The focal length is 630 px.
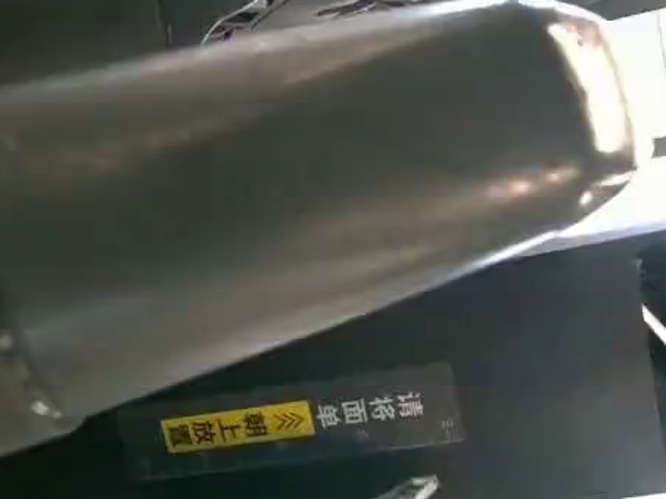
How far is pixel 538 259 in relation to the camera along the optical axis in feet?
1.008

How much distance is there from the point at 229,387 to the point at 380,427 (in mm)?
83

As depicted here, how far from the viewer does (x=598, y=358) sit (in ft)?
1.005

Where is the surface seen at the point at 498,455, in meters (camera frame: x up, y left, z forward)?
(-0.106, -0.085, 0.318)

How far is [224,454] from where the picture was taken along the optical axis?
1.129 feet

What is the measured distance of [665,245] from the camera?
0.297 metres

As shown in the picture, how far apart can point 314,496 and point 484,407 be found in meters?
0.103

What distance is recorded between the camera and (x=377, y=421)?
12.86 inches

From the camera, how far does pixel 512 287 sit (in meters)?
0.310

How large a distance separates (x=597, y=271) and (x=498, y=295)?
0.163ft

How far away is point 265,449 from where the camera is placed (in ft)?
1.113

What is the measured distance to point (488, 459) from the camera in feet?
1.046

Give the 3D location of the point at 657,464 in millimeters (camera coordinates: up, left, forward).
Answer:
(-109, -164, 306)

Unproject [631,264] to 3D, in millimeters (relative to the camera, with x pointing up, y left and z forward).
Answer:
(-7, -147, 300)

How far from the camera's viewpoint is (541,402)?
1.025 feet

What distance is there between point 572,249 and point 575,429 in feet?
0.300
